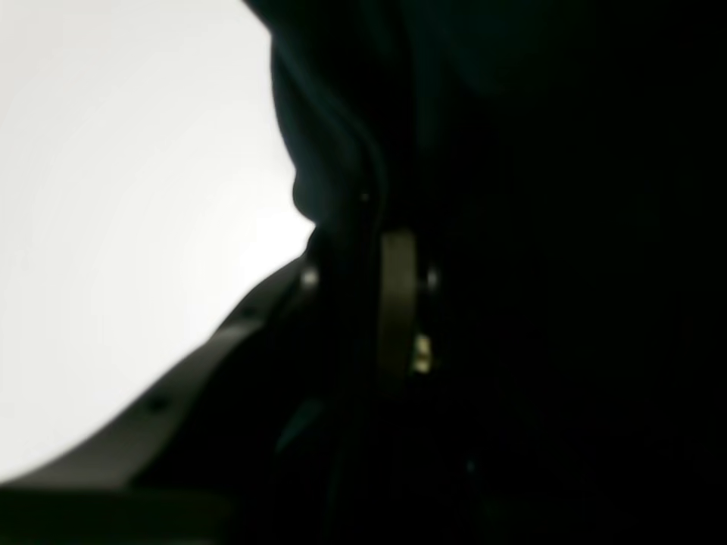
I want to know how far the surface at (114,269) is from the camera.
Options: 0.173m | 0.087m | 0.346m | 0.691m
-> 0.173m
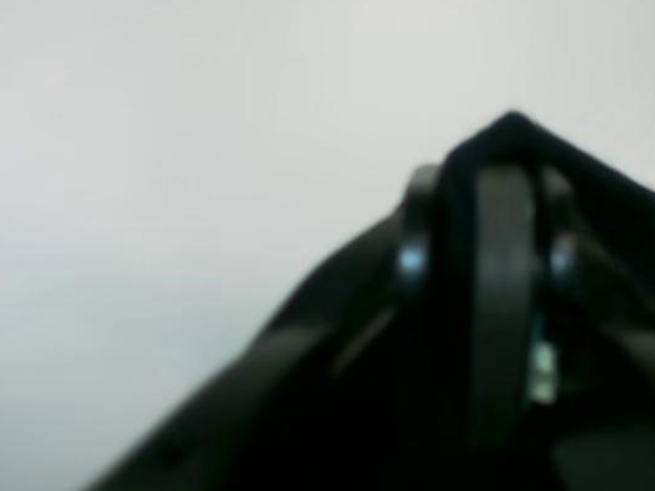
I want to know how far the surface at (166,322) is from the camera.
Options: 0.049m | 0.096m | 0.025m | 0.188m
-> 0.188m
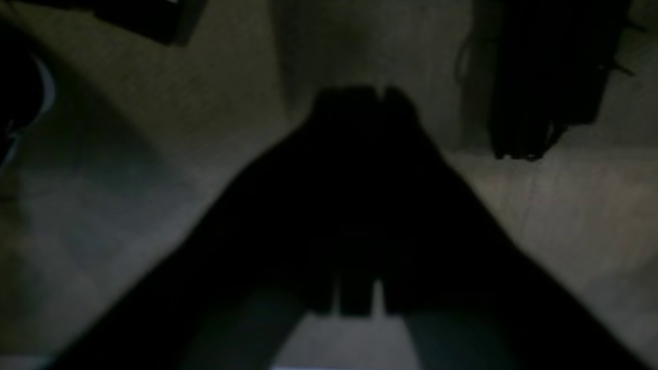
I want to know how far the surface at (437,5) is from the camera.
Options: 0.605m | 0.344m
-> 0.605m
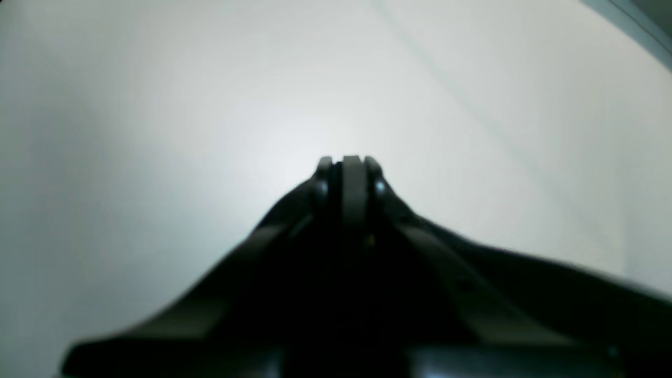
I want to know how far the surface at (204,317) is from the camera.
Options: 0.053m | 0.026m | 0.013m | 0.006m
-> 0.053m
